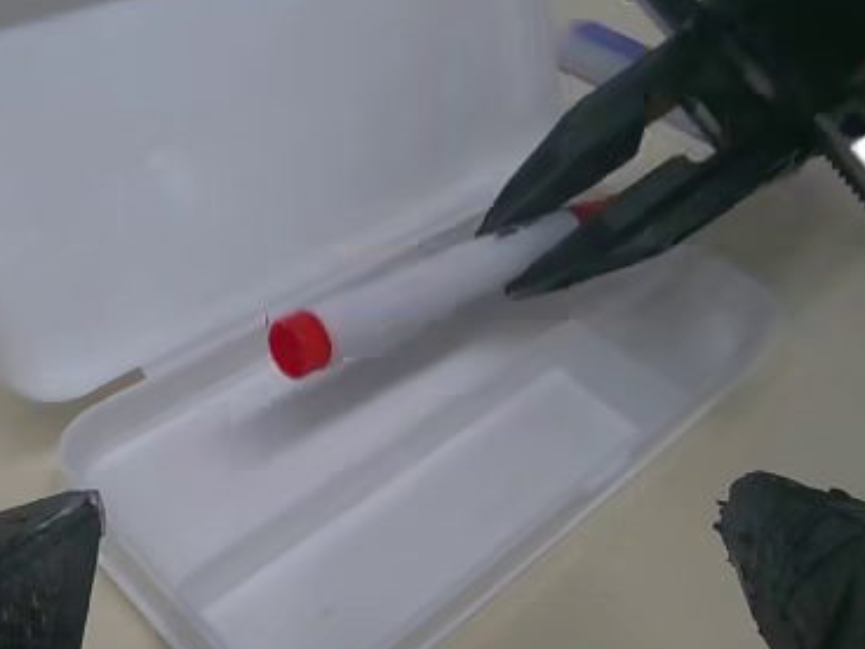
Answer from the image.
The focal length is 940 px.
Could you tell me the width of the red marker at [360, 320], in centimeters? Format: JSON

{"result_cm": 1.5}

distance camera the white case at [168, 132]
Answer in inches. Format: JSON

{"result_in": 8.4}

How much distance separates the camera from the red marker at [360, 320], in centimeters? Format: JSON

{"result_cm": 21.6}

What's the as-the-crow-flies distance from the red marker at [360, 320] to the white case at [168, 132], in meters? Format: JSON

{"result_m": 0.062}

